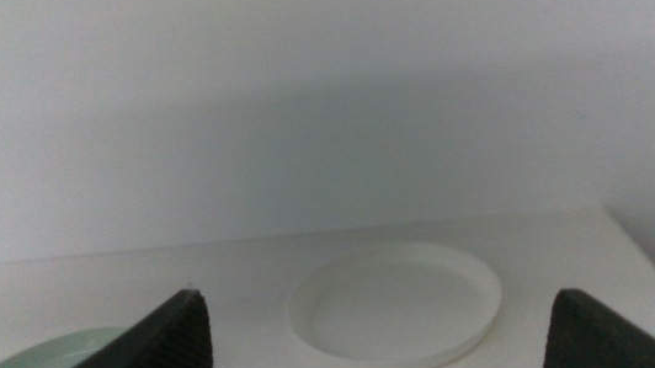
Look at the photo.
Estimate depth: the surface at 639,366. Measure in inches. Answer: 3.3 in
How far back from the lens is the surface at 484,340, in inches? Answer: 16.9 in
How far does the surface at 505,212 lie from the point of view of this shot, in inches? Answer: 25.1 in
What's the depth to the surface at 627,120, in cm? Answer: 58.5 cm
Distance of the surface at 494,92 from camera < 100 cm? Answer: yes
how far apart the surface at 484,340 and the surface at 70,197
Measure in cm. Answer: 51.1 cm
